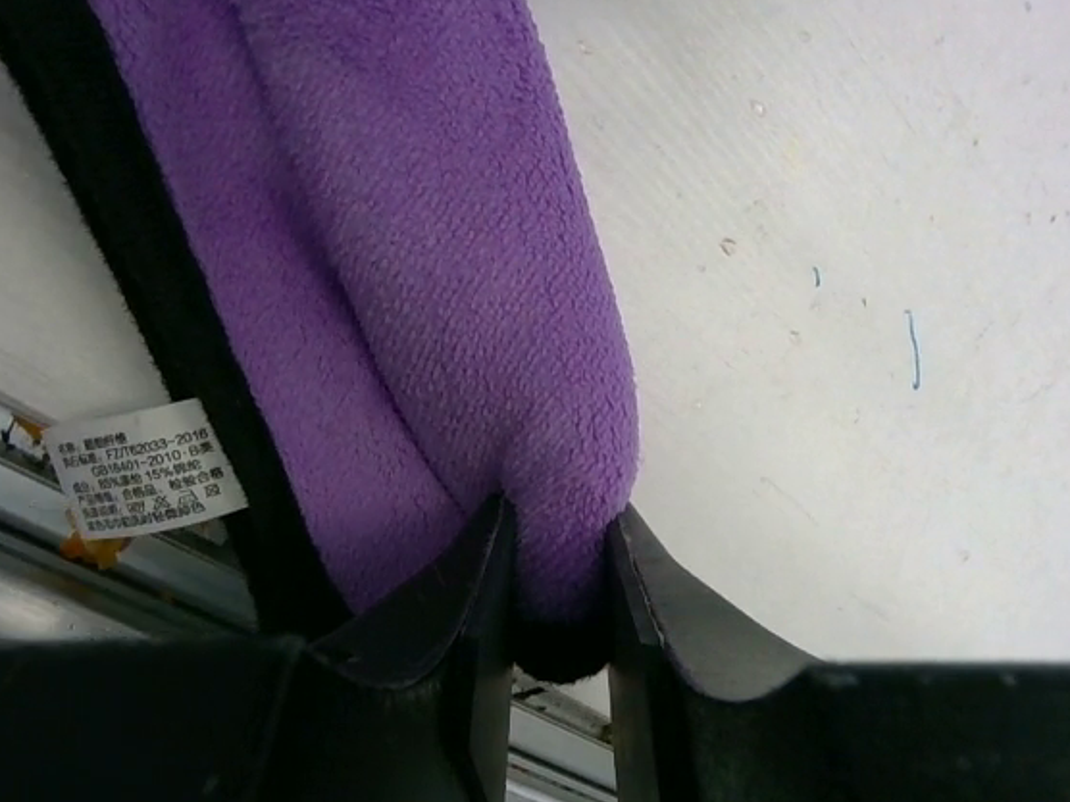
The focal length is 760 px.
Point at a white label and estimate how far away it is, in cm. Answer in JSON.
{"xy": [145, 476], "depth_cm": 13.6}
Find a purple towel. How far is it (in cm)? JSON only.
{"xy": [420, 243], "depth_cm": 12.5}
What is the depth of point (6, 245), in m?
0.123
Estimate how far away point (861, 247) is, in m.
0.211
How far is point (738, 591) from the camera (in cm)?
20.3
